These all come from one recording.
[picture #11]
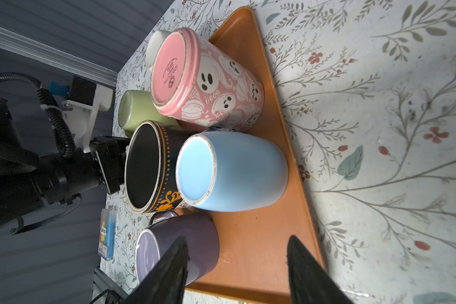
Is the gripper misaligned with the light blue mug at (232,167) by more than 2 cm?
No.
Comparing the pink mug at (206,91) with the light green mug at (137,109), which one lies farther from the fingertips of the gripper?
light green mug
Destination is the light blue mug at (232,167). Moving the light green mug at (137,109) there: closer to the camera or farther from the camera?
closer
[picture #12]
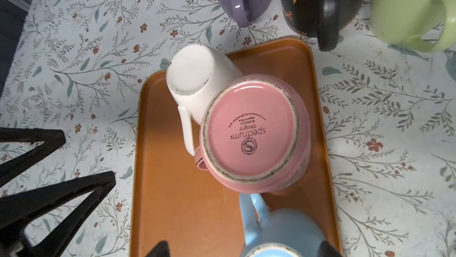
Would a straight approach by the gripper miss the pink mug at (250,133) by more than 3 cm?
No.
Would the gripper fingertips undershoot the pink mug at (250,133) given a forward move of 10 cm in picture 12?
No.
